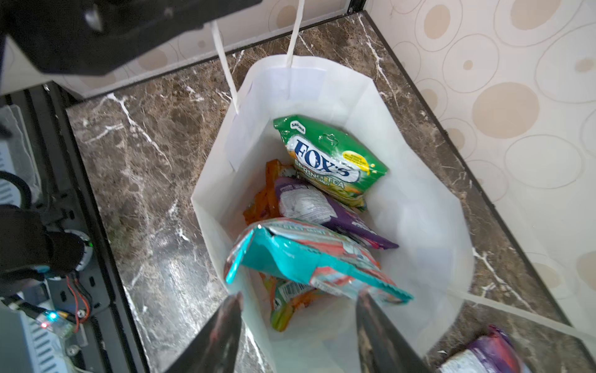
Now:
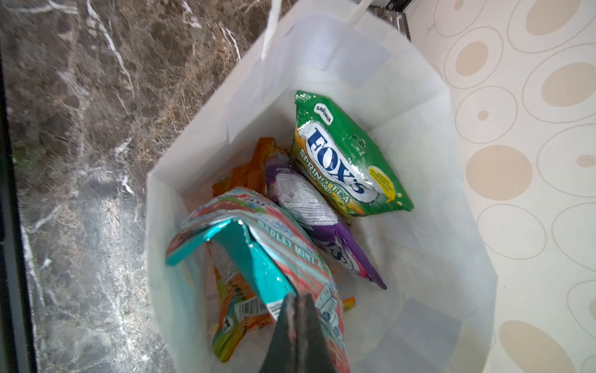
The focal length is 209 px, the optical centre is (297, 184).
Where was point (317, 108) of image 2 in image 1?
[292, 125]
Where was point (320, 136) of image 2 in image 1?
[302, 144]
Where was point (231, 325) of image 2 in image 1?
[280, 304]
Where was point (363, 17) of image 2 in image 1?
[294, 59]
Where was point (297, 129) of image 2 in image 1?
[285, 145]
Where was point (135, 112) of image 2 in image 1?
[175, 179]
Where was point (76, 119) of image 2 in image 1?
[139, 199]
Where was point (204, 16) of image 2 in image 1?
[204, 90]
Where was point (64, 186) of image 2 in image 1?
[143, 250]
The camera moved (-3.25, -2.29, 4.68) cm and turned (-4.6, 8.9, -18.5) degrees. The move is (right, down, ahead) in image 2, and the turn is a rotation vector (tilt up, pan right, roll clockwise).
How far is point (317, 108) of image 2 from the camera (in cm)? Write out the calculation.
Same point in image 1: (292, 125)
Lens distortion: small
Corrected for the turn = (292, 125) rotated by (4.6, -8.9, 18.5) degrees = (282, 102)
Disparity in x = 282 - 317 = -35 px
Pixels from centre = 282 - 297 = -15 px
Depth = (focal length * move right - pixels from centre * move ahead) / disparity = (209 * (-3.25) - (-15) * 4.68) / (-35) = (-679.25 - (-70.2)) / (-35) = -609.05 / (-35) = 17.4 cm
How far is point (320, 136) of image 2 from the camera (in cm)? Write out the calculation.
Same point in image 1: (302, 144)
Lens distortion: small
Corrected for the turn = (302, 144) rotated by (4.6, -8.9, 18.5) degrees = (285, 125)
Disparity in x = 285 - 320 = -35 px
Pixels from centre = 285 - 297 = -12 px
Depth = (focal length * move right - pixels from centre * move ahead) / disparity = (209 * (-3.25) - (-12) * 4.68) / (-35) = (-679.25 - (-56.16)) / (-35) = -623.09 / (-35) = 17.8 cm
